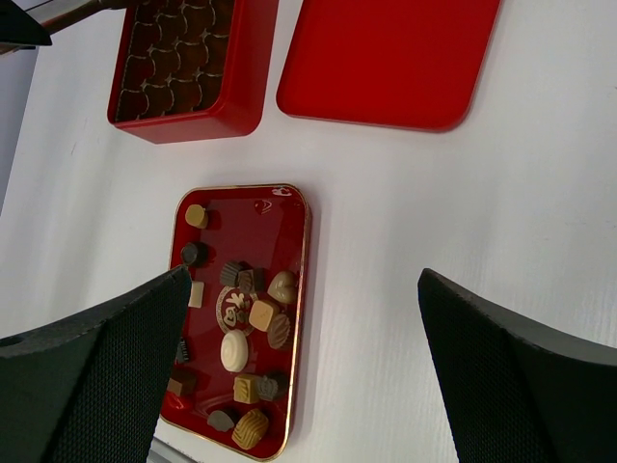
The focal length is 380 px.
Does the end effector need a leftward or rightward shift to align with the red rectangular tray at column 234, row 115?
left
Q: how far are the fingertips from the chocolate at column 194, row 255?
roughly 26.8 cm
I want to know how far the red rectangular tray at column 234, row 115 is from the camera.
roughly 36.8 cm
